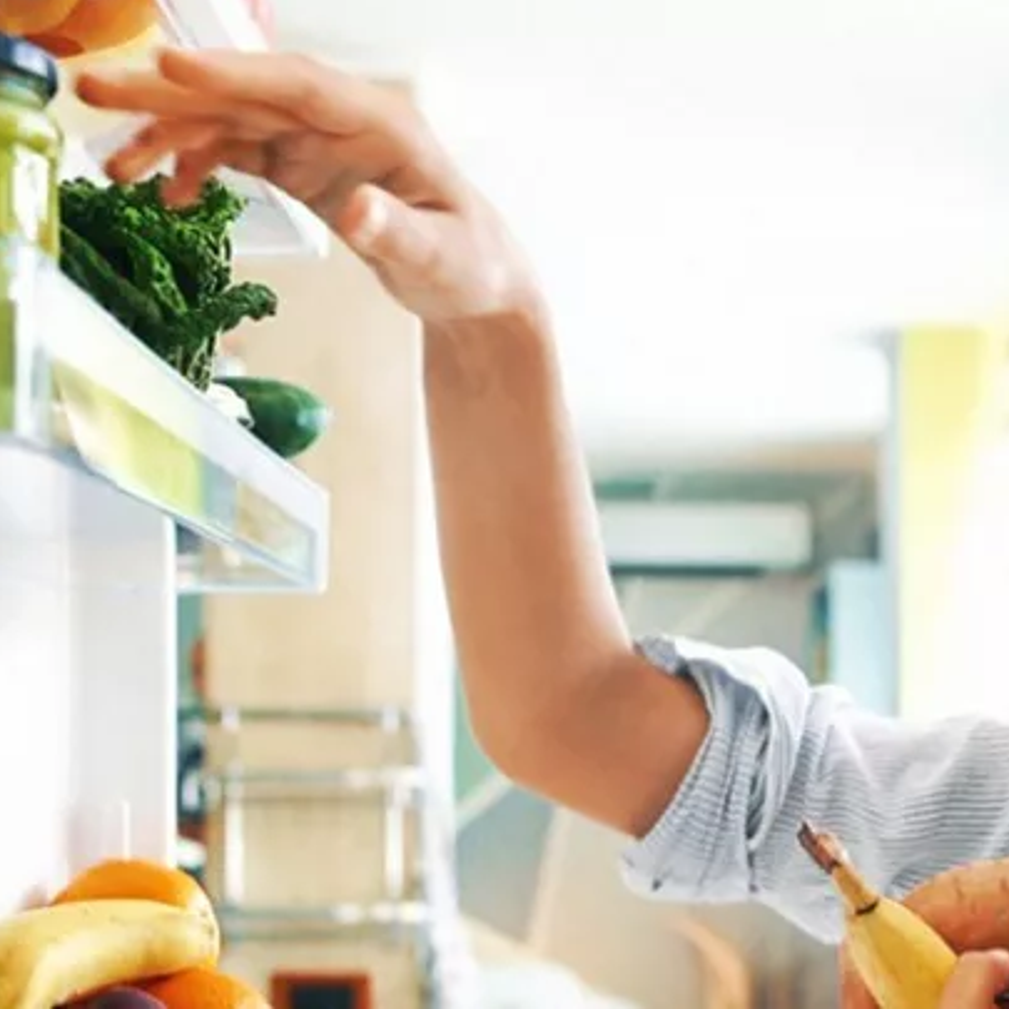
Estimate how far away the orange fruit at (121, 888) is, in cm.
94.9
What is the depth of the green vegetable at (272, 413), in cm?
89.6
